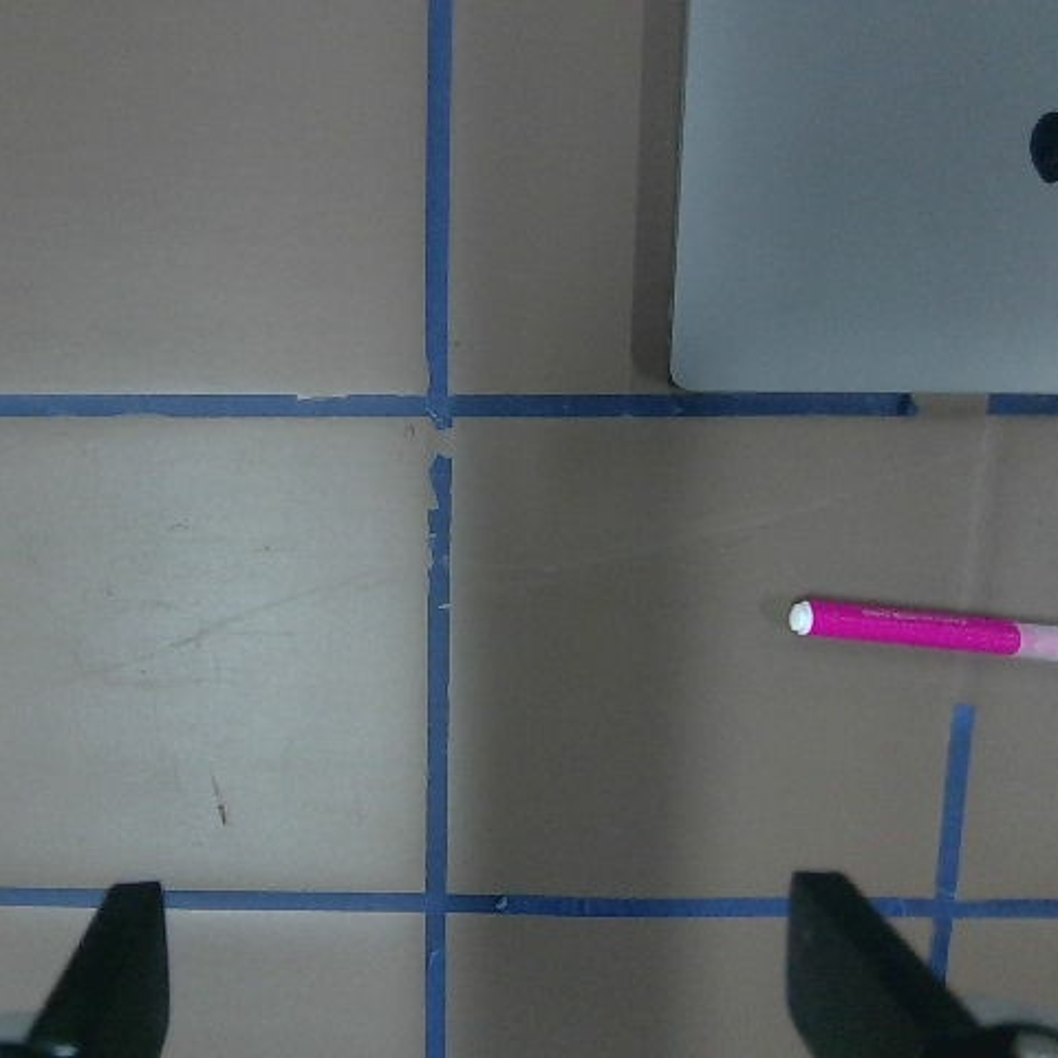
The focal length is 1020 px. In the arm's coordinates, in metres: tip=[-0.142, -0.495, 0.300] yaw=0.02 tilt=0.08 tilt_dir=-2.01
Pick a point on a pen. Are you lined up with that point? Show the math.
Pen: at (937, 627)
Spot straight below the gripper: (443, 539)
Error right in the picture ≈ 0.218 m
Error up in the picture ≈ -0.037 m
Picture right, in the arm's axes = (cos(yaw), sin(yaw)) = (cos(0.02), sin(0.02)) = (1.000, 0.020)
Picture up, in the arm's axes = (-sin(yaw), cos(yaw)) = (-0.020, 1.000)
Move = error right · picture right + error up · picture up = 0.218 · (1.000, 0.020) + (-0.037) · (-0.020, 1.000) = (0.219, -0.033) m
New position = tip + move = (-0.142, -0.495) + (0.219, -0.033) = (0.077, -0.528) m
Distance to move = √(0.219² + (-0.033)²) = 0.221 m
Lined up (within 0.02 m)? 0.221 ≥ 0.02, so no
